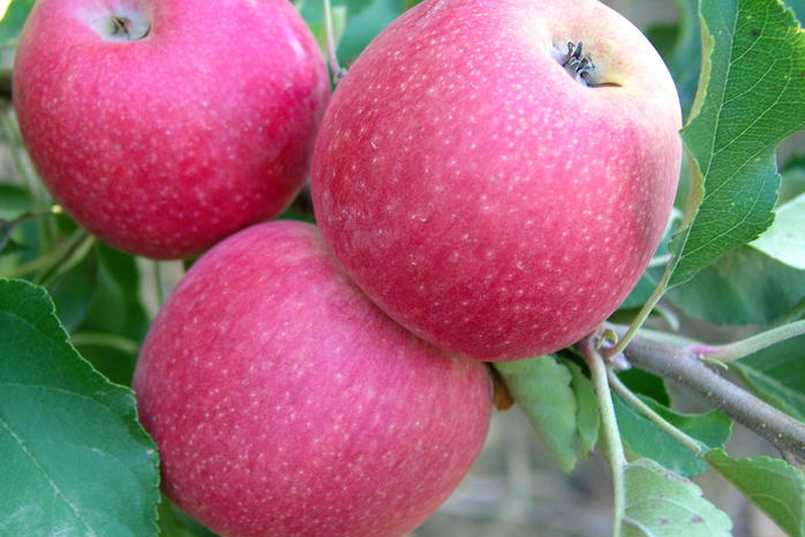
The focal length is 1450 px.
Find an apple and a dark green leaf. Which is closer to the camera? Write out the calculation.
Apple: at (498, 165), depth ≈ 27.5 cm
Dark green leaf: at (547, 403), depth ≈ 32.9 cm
Compare the depths: 27.5 < 32.9
Closer to the camera: apple
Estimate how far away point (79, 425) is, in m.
0.303
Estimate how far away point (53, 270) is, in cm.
38.6
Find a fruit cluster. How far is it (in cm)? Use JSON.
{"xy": [400, 241], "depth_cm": 28.8}
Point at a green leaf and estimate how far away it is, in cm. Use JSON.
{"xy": [663, 441], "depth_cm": 32.7}
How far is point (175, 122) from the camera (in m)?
0.311
